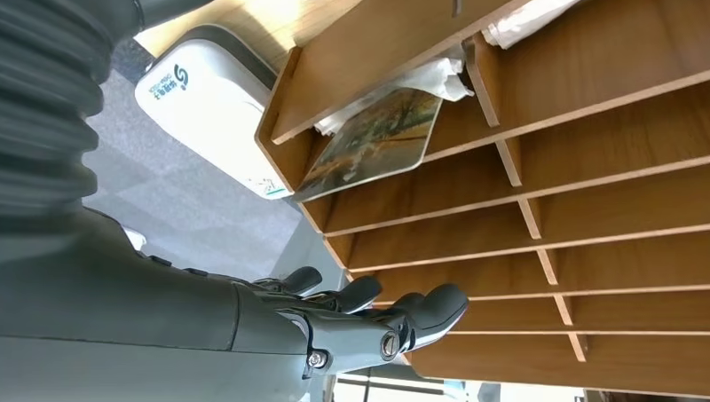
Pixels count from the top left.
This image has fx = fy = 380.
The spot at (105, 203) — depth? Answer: Roughly 243.2 cm.
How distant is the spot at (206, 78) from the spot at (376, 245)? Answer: Best guess: 12.8 cm.
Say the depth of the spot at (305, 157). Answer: The spot at (305, 157) sits about 19.6 cm away.
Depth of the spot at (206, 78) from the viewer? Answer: Looks like 20.5 cm.
